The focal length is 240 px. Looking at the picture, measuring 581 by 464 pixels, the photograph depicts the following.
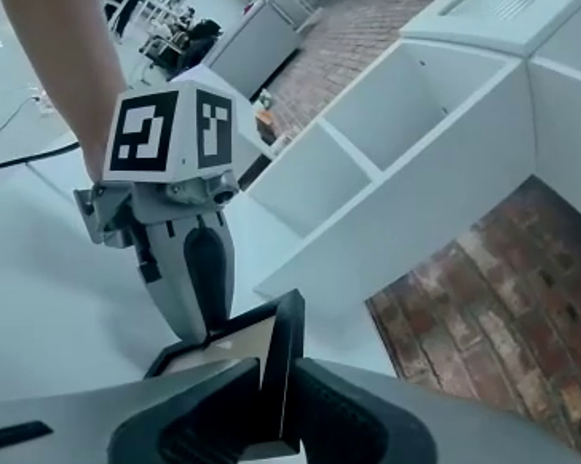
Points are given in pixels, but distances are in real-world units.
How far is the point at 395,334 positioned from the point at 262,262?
32.6cm

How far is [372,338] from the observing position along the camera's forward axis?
1.397 feet

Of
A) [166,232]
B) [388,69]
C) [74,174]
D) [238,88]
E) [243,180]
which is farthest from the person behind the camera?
[238,88]

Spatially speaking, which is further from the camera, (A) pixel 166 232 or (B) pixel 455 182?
(B) pixel 455 182

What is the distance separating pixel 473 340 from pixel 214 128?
20.61 inches

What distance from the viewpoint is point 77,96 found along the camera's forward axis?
13.5 cm

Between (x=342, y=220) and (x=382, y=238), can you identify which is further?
(x=382, y=238)

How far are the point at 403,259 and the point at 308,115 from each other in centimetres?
109.6

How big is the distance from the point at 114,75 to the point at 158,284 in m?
0.17

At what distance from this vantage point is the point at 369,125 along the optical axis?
20.13 inches

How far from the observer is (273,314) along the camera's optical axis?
14.6 centimetres

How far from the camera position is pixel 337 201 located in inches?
24.74

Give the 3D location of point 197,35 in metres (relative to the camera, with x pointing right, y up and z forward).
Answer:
(-1.094, 2.390, 2.344)

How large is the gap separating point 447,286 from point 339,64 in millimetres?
1392

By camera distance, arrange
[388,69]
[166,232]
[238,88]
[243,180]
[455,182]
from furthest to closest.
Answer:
[238,88]
[243,180]
[388,69]
[455,182]
[166,232]

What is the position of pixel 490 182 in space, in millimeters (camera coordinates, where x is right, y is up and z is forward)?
(323, 81, 326)

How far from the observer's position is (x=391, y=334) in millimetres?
484

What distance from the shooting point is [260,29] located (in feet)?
5.86

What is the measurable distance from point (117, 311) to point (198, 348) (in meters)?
0.11

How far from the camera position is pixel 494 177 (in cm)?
32.2

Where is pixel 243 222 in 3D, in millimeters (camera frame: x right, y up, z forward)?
(-96, 20, 488)

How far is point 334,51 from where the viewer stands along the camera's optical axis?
142.4 centimetres

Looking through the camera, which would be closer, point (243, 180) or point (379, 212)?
point (379, 212)
